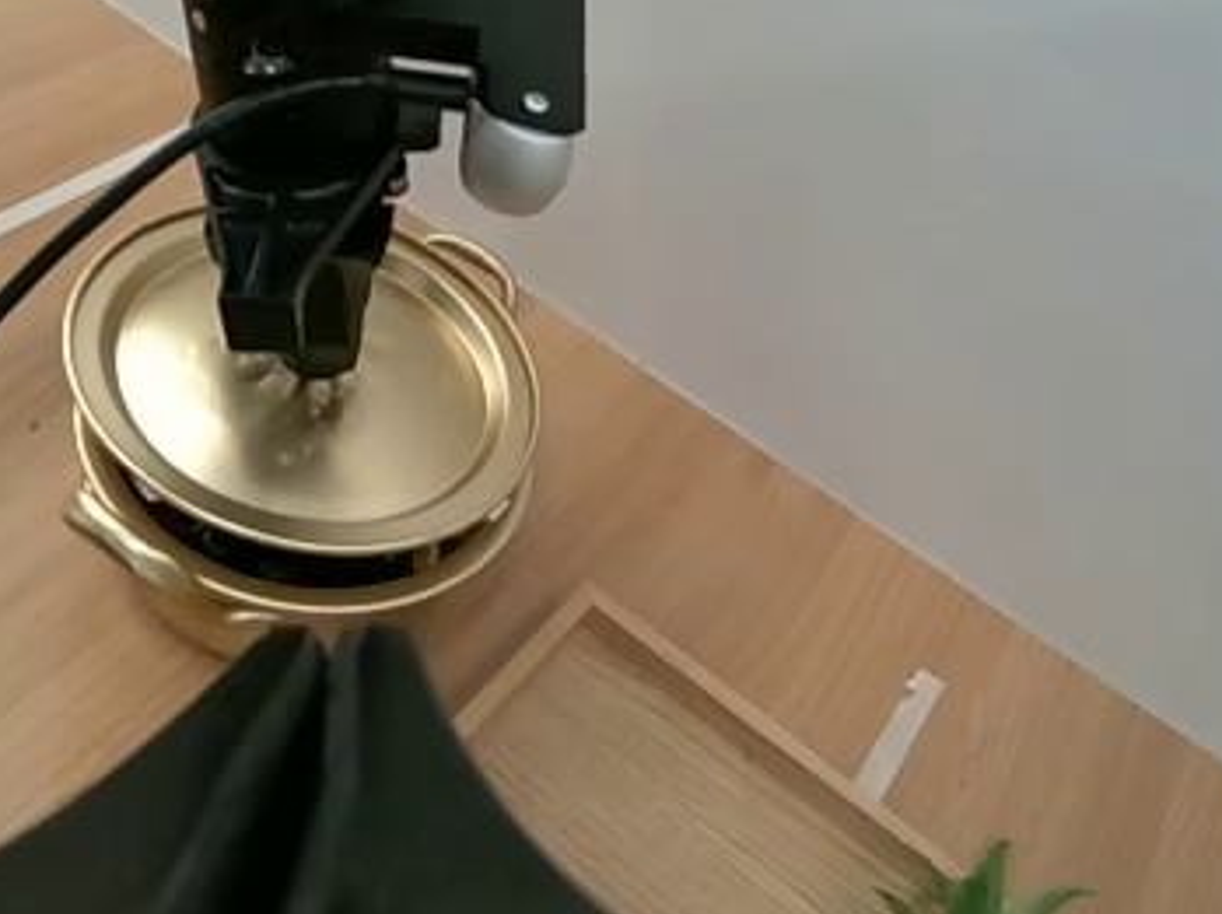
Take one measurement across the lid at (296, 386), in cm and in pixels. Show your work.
Physical span ≈ 16.6 cm
Endpoints: (69, 359), (538, 415)
Span in the image = √((538 − 69)² + (415 − 359)²) = 472 px
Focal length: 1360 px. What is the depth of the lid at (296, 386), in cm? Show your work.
Distance = focal length × physical span ÷ span in the image = 1360 × 16.6 ÷ 472 = 47.8 cm
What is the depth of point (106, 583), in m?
0.51
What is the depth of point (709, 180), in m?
0.59
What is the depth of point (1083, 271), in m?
0.51
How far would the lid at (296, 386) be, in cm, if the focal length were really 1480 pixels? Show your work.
Distance = focal length × physical span ÷ span in the image = 1480 × 16.6 ÷ 472 = 52.1 cm
